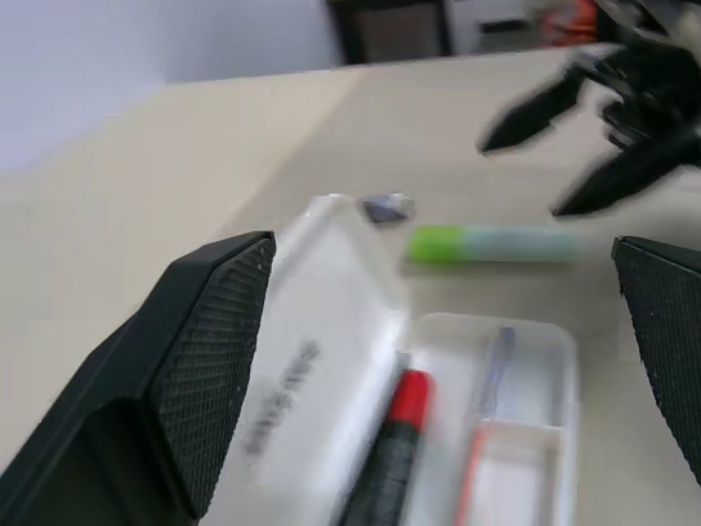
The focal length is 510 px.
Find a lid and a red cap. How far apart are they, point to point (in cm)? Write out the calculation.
Lid: pixel (336, 400), depth ≈ 22.9 cm
Red cap: pixel (410, 400), depth ≈ 23.9 cm
Offset across the image ≈ 3.4 cm
Depth offset = 23.9 − 22.9 = 1.0 cm
Total distance = √(offset across the image² + depth offset²) = √(3.4² + 1.0²) = 3.5 cm
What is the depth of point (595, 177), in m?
0.239
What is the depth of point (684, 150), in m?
0.234
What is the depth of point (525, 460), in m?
0.210
